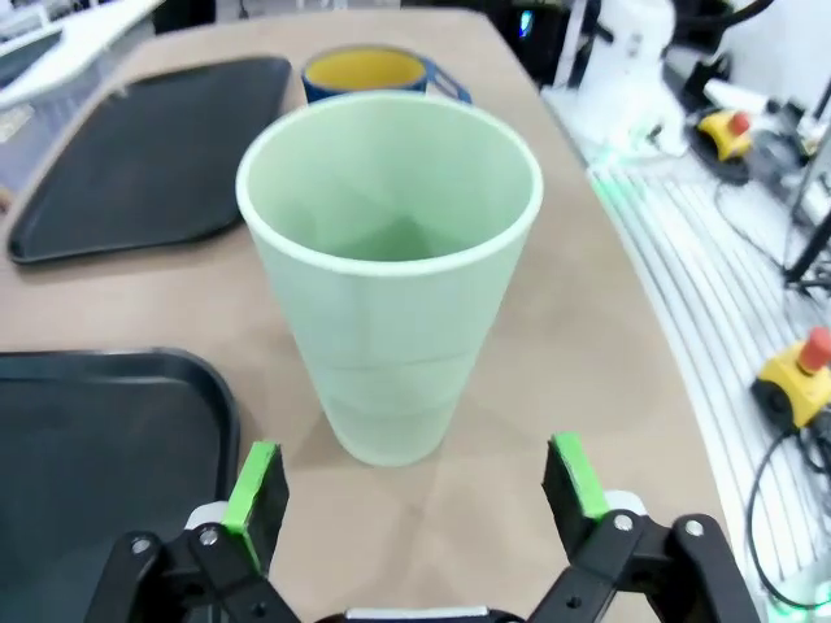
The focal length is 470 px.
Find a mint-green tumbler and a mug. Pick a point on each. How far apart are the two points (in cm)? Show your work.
Mint-green tumbler: at (391, 201), depth ≈ 17.7 cm
Mug: at (356, 68), depth ≈ 27.6 cm
Offset across the image ≈ 12.3 cm
Depth offset = 27.6 - 17.7 = 9.9 cm
Distance = √(offset across the image² + depth offset²) = √(12.3² + 9.9²) = 15.8 cm
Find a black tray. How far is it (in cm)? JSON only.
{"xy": [120, 441], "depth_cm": 22.7}
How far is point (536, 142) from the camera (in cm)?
42.6
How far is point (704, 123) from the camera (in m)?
0.69
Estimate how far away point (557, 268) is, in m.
0.33
